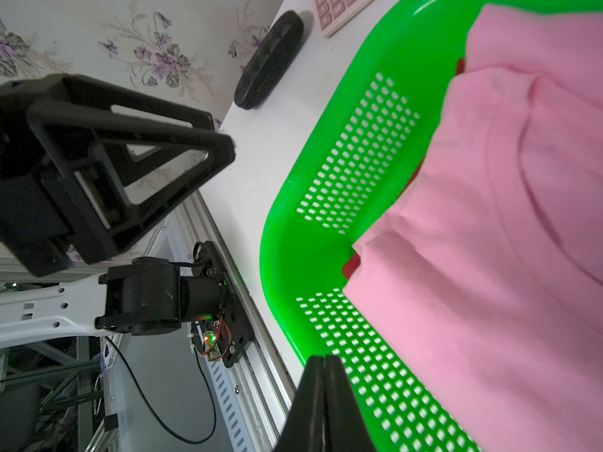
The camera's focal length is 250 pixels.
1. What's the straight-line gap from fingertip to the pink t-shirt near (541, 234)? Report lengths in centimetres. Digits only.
13.6
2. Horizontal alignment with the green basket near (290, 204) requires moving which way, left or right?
left
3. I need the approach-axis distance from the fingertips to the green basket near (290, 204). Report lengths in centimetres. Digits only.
14.0
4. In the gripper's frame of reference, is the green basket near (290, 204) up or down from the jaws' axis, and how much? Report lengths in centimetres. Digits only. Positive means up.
0.5
